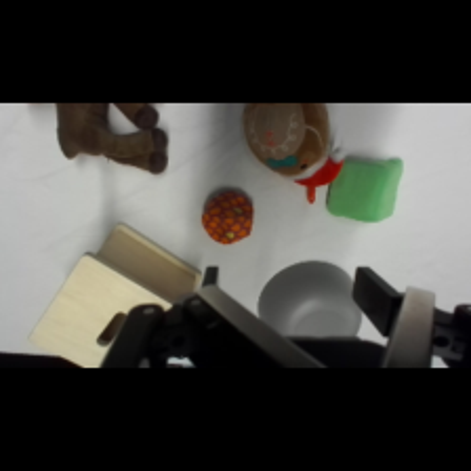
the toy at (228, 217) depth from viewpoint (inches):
12.9
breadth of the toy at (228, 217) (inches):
2.7
